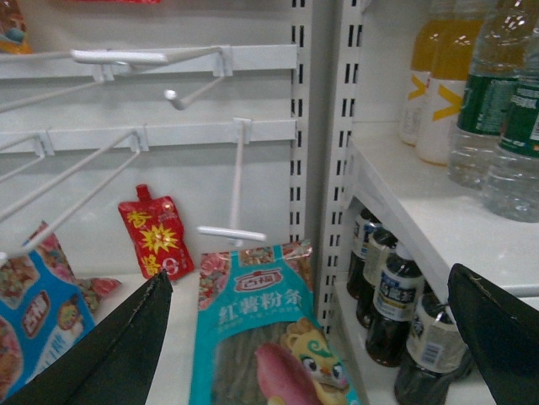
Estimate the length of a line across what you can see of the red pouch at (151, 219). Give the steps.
True size ≈ 17.4 cm
Edges: (138, 185), (174, 280)
Size in the image = √((174 − 138)² + (280 − 185)²) = 102 px
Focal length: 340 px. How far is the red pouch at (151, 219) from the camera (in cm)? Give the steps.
Distance = focal length × true size ÷ size in the image = 340 × 17.4 ÷ 102 = 58.0 cm
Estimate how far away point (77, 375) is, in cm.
6.2
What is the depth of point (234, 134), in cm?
48.0
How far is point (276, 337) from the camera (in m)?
0.43
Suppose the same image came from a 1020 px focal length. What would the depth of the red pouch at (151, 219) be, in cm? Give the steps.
Distance = focal length × true size ÷ size in the image = 1020 × 17.4 ÷ 102 = 174.0 cm
